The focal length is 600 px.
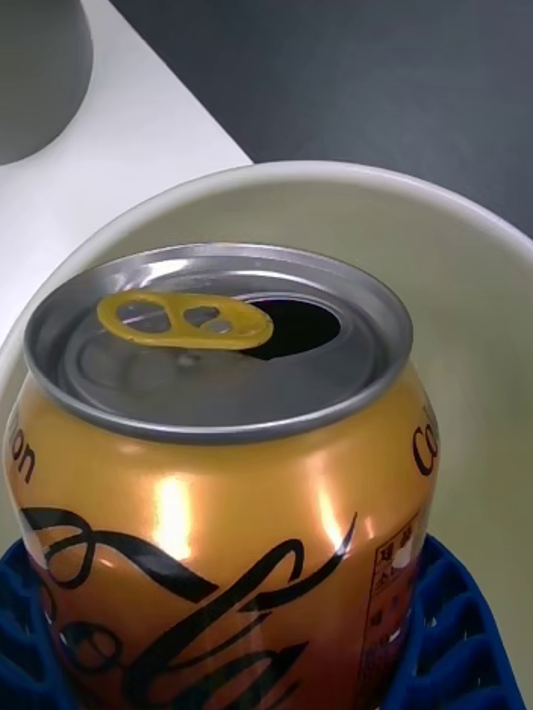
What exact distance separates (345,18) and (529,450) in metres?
1.106

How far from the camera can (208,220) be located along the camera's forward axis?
0.190 meters

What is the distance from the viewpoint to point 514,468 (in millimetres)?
245

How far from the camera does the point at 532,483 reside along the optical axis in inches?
9.14

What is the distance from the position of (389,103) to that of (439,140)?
11.5cm

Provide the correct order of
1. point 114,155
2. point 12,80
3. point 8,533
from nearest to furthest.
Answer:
point 8,533 < point 12,80 < point 114,155

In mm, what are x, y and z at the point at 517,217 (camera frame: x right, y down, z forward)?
(460, -254, 1111)

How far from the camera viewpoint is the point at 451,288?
0.221 metres

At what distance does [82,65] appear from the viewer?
15.40 inches

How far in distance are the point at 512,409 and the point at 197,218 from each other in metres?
0.146

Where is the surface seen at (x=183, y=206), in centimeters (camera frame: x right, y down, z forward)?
(-2.5, -4.5, 17.8)

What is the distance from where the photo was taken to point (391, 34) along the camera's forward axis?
1.109m

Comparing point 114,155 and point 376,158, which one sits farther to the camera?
point 376,158

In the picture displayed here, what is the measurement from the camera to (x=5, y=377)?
0.592ft

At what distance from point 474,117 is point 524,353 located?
1036 mm

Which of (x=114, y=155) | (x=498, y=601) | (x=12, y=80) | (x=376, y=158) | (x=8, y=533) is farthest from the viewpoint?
(x=376, y=158)

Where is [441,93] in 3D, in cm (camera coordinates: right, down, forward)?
(32.5, -48.9, 110.7)

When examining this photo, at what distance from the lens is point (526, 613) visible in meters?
0.217

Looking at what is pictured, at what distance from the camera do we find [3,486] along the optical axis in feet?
0.639

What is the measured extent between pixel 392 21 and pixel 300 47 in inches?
7.08

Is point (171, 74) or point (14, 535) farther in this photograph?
point (171, 74)

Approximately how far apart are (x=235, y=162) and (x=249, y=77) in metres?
0.799

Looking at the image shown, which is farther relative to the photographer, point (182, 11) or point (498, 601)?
point (182, 11)
